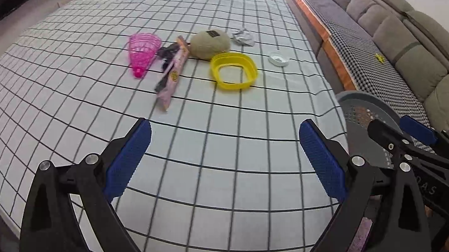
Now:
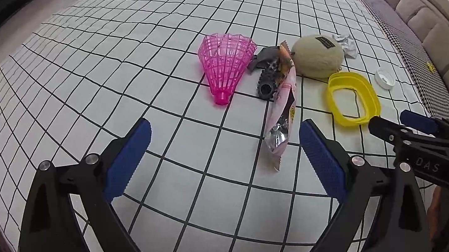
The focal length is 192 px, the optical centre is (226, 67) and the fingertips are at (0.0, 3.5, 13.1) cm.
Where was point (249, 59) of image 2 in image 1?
[158, 49]
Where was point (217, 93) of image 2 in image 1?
[135, 70]
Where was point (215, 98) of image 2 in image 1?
[134, 74]
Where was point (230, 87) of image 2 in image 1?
[143, 67]
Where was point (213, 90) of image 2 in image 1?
[133, 69]
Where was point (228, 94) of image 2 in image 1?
[142, 71]
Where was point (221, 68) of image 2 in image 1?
[137, 55]
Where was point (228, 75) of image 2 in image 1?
[142, 59]
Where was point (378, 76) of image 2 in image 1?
[272, 57]
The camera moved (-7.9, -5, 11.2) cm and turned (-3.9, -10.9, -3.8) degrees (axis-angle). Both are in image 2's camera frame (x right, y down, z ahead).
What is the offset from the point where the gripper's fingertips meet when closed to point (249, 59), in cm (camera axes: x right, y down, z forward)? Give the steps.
Match in image 1: (158, 49)
Lens distortion: too large to triangulate
Depth: about 20.6 cm
Right of the camera = (x - centre x) * depth / focal length = (249 - 226) * 20.6 / 192 = 2.5 cm
Down from the camera = (y - centre y) * depth / focal length = (59 - 67) * 20.6 / 192 = -0.9 cm
From the fingertips = (right, down, depth) - fingertips = (2.5, -0.9, 20.6) - (0.0, 3.5, 13.1) = (2.5, -4.4, 7.5) cm
Between the fingers? no
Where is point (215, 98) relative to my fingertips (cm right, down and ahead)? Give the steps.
Match in image 1: (134, 74)
Lens distortion: small
With the camera's turn undone = (134, 74) rotated by (3.9, 10.9, 3.8) degrees = (176, 56)
Parallax in y = 56 - 98 = -42 px
Pixels from centre = 56 - 67 = -11 px
Depth = (focal length * move down - pixels from centre * move ahead) / parallax = (192 * (-5) - (-11) * 11.2) / (-42) = (-960 - (-123.2)) / (-42) = -836.8 / (-42) = 19.9 cm
Right of the camera = (x - centre x) * depth / focal length = (215 - 226) * 19.9 / 192 = -1.1 cm
Down from the camera = (y - centre y) * depth / focal length = (98 - 67) * 19.9 / 192 = 3.2 cm
From the fingertips = (right, down, depth) - fingertips = (-1.1, 3.2, 19.9) - (0.0, 3.5, 13.1) = (-1.1, -0.3, 6.8) cm
Between the fingers? no
